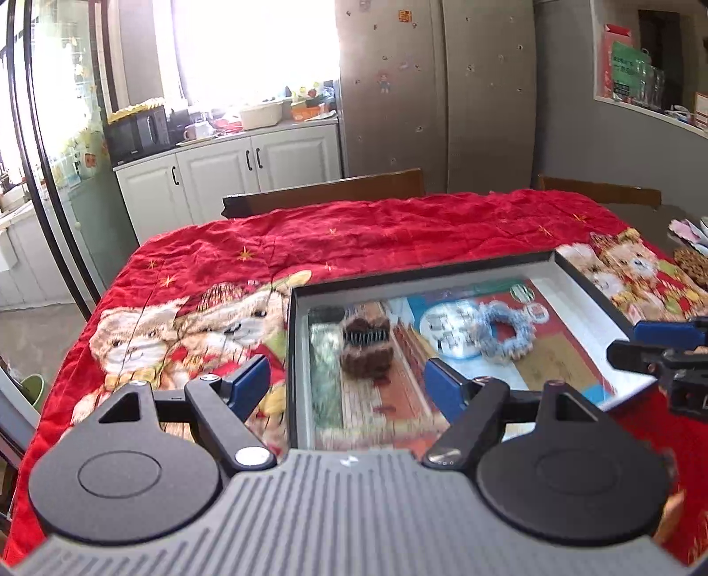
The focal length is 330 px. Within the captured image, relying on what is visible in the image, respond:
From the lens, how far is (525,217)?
50.7 cm

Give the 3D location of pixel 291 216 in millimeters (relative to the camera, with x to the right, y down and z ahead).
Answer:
(-102, -111, 556)

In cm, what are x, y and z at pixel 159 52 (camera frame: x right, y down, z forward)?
(-123.1, -146.7, 146.3)

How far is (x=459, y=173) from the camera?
137.2cm

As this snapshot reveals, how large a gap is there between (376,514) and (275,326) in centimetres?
30.7

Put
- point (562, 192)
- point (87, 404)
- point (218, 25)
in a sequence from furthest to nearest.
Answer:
point (218, 25) > point (562, 192) > point (87, 404)

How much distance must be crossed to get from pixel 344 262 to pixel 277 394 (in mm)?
216

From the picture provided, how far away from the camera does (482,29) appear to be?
1.008 meters

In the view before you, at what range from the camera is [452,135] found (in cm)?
128.2

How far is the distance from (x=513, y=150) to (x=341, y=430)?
151.7 centimetres

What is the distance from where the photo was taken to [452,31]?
40.18 inches

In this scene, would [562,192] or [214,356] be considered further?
[562,192]

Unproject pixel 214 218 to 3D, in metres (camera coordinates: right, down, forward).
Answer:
(-0.783, -0.365, 1.767)

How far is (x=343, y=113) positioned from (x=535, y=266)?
3.647 ft

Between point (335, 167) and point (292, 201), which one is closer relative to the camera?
point (292, 201)

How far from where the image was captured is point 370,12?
3.184 feet

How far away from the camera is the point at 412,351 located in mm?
291

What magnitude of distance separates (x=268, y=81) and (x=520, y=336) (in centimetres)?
211.1

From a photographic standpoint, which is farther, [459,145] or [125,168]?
[125,168]

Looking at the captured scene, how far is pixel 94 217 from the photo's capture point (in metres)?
1.532

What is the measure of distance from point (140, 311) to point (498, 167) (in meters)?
1.498

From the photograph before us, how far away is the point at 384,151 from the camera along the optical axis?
1.317m

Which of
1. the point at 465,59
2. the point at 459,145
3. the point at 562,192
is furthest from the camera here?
the point at 459,145
